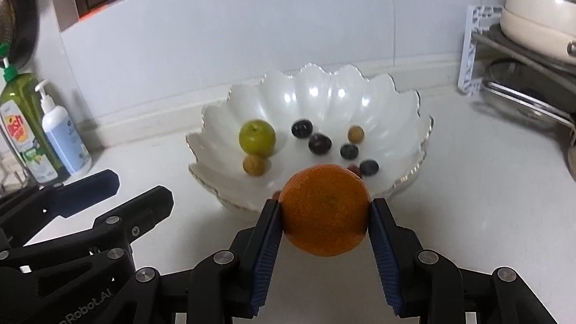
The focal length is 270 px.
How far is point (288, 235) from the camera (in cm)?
11.9
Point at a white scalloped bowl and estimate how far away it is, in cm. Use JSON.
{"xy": [339, 100], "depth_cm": 41.2}
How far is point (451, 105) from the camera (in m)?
0.44
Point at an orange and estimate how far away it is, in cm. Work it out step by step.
Location: (324, 200)
Edge pixels: (319, 164), (332, 256)
Span in the image = √((332 − 319)² + (256 − 164)²) = 93 px
Actual span ≈ 4.3 cm
Distance from the camera = focal length × actual span ÷ span in the image = 270 × 4.3 ÷ 93 = 12.5 cm
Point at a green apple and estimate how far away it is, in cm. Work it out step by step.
Location: (255, 136)
Edge pixels: (238, 134), (275, 141)
Span in the image = √((275 − 238)² + (141 − 134)²) = 38 px
Actual span ≈ 4.7 cm
Distance from the camera = focal length × actual span ÷ span in the image = 270 × 4.7 ÷ 38 = 33.4 cm
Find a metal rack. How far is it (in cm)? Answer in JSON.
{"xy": [482, 18], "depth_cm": 36.6}
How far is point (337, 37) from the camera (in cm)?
42.2
